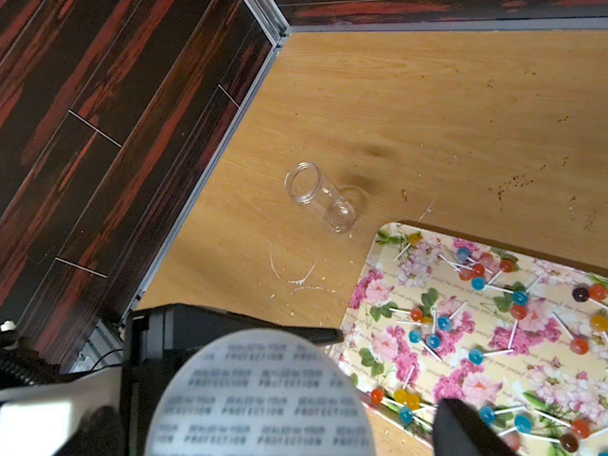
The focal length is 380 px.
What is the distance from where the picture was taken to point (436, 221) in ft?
1.71

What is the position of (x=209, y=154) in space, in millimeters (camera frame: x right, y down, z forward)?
(-221, -160, 862)

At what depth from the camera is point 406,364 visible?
0.47 meters

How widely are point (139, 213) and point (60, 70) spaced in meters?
0.29

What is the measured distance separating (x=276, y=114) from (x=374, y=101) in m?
0.21

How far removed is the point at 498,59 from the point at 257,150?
0.42 m

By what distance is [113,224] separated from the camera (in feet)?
2.41

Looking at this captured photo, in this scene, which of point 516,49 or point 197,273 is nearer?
point 516,49

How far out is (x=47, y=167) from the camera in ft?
2.02

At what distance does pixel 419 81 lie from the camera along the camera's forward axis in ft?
2.02

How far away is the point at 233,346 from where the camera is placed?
0.300 ft

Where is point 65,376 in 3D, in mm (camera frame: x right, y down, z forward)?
(-120, 69, 185)

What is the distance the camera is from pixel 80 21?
0.58 meters

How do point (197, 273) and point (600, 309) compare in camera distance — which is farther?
point (197, 273)

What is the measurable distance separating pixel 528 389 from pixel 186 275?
0.54 m

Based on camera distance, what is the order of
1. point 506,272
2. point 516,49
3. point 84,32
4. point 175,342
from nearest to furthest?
point 175,342
point 506,272
point 516,49
point 84,32

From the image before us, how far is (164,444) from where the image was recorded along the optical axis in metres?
0.08

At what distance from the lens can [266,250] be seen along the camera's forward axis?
0.64 m

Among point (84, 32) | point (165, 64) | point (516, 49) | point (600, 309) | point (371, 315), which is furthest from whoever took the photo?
point (165, 64)

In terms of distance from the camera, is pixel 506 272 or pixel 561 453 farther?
pixel 506 272

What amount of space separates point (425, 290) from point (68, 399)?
44.2cm

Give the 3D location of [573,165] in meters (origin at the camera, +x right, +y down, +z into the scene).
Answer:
(0.307, -0.068, 0.466)

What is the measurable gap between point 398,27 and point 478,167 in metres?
0.32
